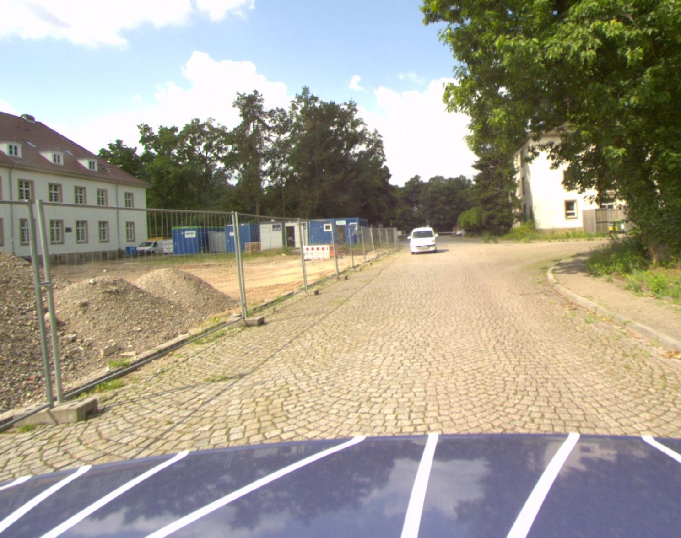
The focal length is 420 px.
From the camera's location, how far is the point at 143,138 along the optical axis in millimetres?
82610

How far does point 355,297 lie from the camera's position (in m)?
11.0

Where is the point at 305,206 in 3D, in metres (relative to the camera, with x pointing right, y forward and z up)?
(-4.36, 61.24, 9.00)

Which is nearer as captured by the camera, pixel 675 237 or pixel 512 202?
pixel 675 237

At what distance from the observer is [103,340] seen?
770 centimetres

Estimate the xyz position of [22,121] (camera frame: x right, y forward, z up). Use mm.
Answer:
(-34377, 54662, 16969)

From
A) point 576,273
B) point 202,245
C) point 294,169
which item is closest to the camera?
point 576,273

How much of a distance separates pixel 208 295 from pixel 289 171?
51.0 m

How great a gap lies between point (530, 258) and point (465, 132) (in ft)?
36.0

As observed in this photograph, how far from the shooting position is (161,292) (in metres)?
12.4

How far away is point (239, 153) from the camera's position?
77240mm

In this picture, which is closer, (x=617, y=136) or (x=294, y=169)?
(x=617, y=136)

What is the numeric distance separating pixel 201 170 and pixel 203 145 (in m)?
7.44

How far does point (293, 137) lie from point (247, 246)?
877 inches

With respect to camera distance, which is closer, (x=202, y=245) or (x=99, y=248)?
(x=202, y=245)

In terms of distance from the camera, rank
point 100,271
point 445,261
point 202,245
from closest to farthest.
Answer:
point 445,261 → point 100,271 → point 202,245

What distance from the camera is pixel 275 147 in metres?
63.6

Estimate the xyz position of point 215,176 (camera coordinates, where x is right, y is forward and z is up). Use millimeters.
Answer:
(-21069, 79832, 16678)

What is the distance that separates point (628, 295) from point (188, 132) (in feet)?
269

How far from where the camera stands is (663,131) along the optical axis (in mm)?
7824

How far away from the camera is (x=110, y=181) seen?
183 feet

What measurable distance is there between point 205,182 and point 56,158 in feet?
105

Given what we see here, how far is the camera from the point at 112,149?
269 ft
